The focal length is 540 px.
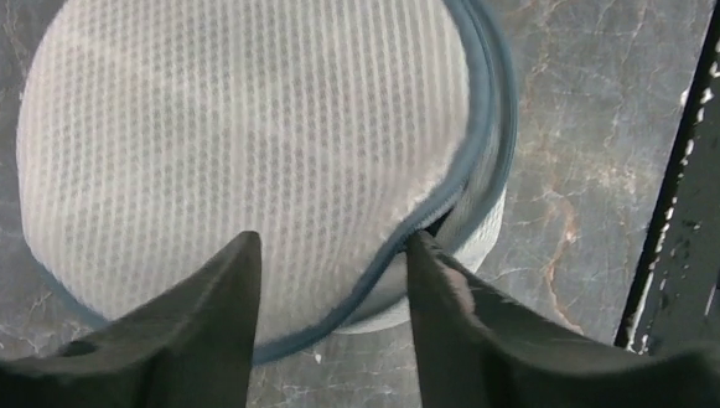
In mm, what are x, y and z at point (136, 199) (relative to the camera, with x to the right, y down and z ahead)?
(-77, -2, 180)

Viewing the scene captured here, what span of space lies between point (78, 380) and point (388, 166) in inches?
4.79

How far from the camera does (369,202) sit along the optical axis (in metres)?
0.161

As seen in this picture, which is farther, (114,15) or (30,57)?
(30,57)

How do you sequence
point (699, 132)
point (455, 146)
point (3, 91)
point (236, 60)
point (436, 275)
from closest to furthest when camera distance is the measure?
point (436, 275), point (455, 146), point (236, 60), point (3, 91), point (699, 132)

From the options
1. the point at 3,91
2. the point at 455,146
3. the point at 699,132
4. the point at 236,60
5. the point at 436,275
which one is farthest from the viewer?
the point at 699,132

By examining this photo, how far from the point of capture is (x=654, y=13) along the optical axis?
0.322m

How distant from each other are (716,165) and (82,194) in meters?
0.341

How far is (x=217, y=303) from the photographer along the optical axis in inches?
3.74

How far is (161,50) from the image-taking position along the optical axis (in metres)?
0.181

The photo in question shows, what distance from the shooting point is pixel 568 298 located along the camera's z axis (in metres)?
0.318

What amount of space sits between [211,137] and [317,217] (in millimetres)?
47

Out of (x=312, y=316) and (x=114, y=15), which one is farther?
(x=114, y=15)

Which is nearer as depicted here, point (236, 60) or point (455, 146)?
point (455, 146)

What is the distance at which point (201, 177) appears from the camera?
177 millimetres

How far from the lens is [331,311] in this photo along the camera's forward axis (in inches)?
6.32

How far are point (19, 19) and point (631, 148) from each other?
1.205ft

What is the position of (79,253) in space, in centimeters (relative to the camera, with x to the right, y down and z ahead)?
(-9.7, 1.7, 18.2)

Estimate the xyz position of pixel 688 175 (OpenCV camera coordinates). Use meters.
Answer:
(0.195, -0.017, 0.323)

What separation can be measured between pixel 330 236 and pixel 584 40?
0.237 metres

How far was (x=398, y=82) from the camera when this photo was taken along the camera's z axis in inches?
6.34

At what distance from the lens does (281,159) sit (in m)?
0.170
